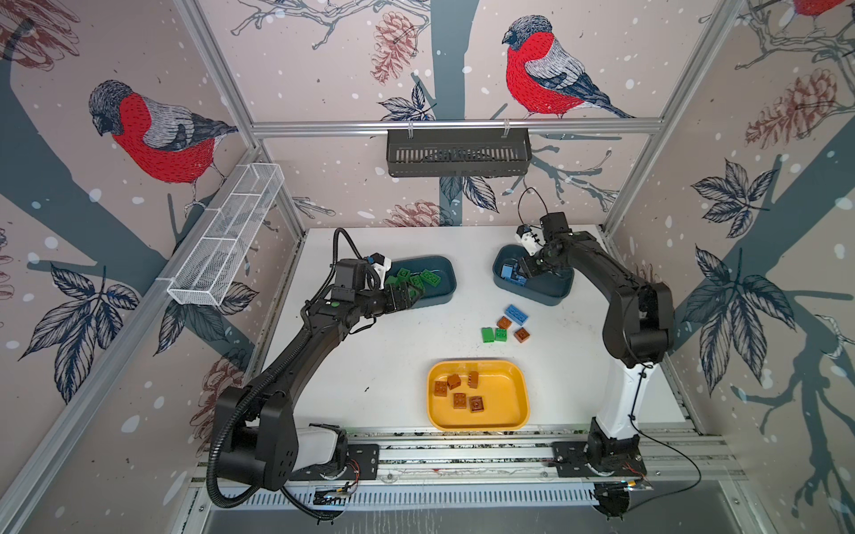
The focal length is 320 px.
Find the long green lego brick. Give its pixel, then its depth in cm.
(428, 275), 108.6 cm
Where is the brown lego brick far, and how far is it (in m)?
(521, 334), 0.946 m
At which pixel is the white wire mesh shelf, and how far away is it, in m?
(223, 235), 0.800 m
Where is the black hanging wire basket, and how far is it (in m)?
(410, 151), 0.977 m
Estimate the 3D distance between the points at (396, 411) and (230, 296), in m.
0.55
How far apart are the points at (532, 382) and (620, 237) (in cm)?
69.5
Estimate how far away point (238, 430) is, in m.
0.44
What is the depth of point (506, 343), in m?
0.94
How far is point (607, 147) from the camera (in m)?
1.05
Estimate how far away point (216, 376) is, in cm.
82.3
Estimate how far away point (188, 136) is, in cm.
75.8
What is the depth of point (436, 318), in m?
1.00
